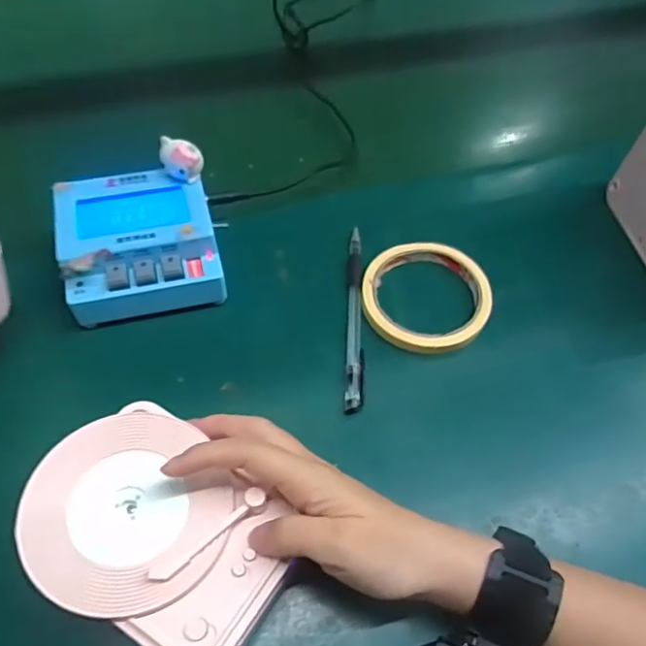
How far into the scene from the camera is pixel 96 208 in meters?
0.395

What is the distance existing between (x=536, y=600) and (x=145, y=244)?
1.016 ft

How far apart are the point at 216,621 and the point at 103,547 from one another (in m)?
0.066

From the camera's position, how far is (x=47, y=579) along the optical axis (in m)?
0.246

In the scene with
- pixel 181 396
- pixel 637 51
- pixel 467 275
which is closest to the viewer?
pixel 181 396

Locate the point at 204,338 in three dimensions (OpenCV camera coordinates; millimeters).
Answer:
(-82, 13, 386)

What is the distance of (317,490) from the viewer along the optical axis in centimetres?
25.5

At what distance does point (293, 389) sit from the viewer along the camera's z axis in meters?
0.368

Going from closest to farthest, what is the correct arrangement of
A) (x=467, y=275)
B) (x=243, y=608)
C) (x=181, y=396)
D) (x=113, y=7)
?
(x=243, y=608) < (x=181, y=396) < (x=467, y=275) < (x=113, y=7)

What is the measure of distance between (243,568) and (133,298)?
19.7 centimetres

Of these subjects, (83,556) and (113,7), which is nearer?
(83,556)

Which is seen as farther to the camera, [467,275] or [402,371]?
[467,275]

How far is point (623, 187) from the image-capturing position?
0.457 meters

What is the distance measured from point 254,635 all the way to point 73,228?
28.1 centimetres

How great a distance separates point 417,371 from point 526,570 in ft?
0.520

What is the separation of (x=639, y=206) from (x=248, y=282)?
1.013 feet

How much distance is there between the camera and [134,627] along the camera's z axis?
0.790 ft

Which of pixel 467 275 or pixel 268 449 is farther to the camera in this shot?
pixel 467 275

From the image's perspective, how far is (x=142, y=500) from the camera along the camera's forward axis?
10.69 inches

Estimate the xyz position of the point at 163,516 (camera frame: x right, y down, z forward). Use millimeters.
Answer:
(-80, 98, 268)

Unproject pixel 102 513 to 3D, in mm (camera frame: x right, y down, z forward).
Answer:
(-110, 96, 268)

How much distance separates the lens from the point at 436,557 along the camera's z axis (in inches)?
9.67

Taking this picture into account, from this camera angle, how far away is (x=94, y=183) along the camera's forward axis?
40.5 cm
